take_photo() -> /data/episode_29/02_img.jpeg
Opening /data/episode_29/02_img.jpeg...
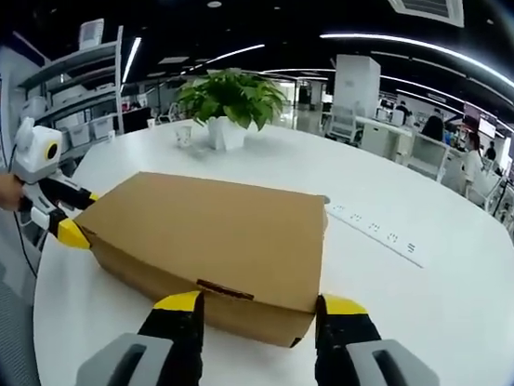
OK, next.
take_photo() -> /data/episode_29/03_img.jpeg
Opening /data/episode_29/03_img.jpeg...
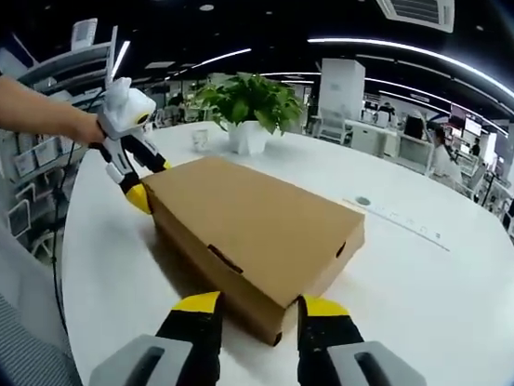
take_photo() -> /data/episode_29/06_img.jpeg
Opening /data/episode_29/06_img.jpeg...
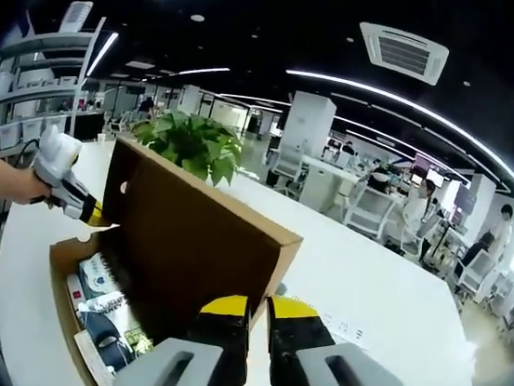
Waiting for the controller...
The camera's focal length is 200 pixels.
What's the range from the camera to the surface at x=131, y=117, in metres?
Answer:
4.260 m.
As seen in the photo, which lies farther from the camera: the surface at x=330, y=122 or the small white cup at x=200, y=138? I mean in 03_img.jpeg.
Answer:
The surface at x=330, y=122.
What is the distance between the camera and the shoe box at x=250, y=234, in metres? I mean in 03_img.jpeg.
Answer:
0.159 m.
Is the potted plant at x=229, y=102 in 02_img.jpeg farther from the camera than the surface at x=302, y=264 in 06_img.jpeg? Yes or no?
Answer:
Yes.
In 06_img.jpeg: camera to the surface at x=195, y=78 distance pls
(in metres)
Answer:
5.428 m.
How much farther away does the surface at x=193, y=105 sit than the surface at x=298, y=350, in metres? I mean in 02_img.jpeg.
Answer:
0.487 m.
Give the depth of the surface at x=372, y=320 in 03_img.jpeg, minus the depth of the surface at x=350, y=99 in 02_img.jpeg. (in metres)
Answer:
-4.071 m.
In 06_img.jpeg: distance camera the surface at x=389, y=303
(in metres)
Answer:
0.390 m.
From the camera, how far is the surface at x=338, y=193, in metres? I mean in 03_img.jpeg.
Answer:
0.454 m.
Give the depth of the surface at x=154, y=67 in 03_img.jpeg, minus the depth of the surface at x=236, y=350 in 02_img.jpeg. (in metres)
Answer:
4.498 m.
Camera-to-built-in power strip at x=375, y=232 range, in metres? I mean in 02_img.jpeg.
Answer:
0.305 m.
